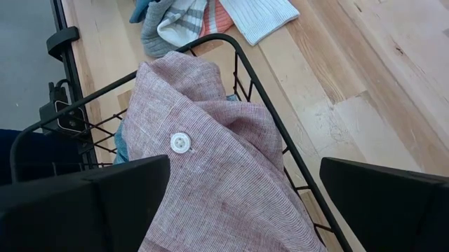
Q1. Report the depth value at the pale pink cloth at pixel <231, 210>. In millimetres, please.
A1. 150 mm, roughly.

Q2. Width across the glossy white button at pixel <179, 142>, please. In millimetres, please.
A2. Just about 13 mm.

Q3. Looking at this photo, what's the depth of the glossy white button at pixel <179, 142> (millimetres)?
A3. It's roughly 142 mm from the lens.

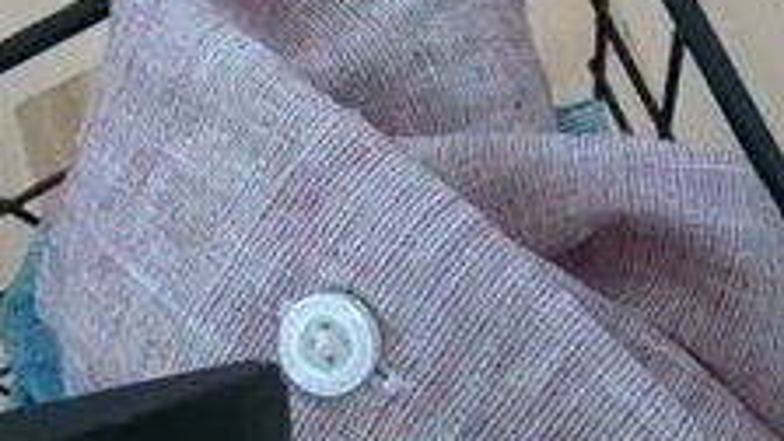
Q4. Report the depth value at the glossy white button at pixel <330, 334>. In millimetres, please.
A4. 143 mm, roughly.

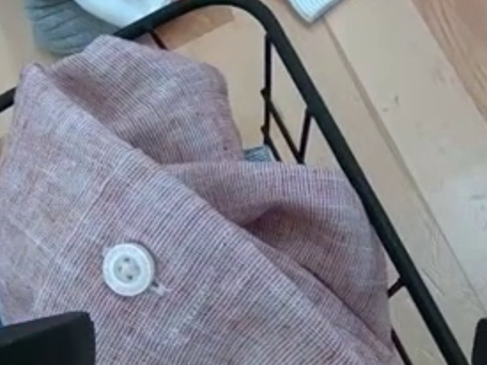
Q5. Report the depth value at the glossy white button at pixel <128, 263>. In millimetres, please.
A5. 141 mm, roughly.

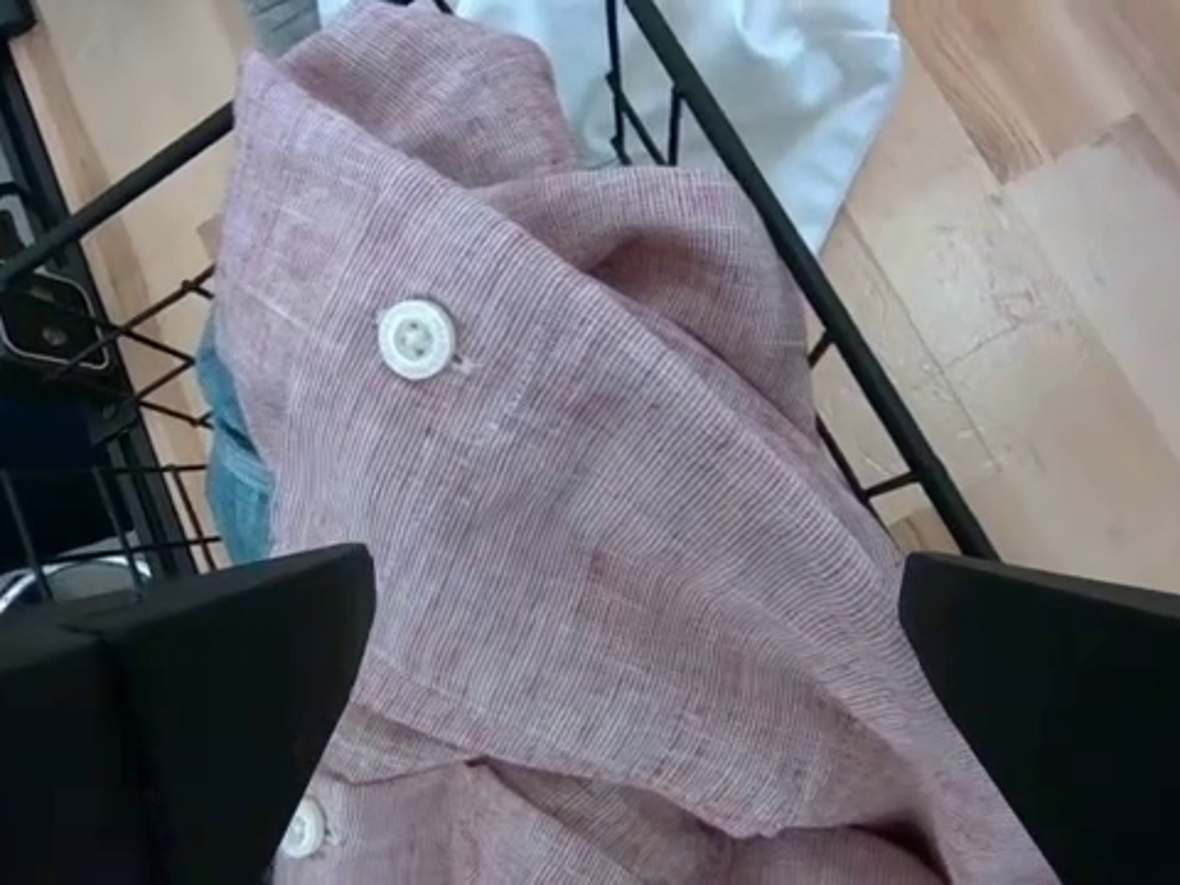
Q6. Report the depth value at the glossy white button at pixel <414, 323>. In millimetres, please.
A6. 132 mm, roughly.

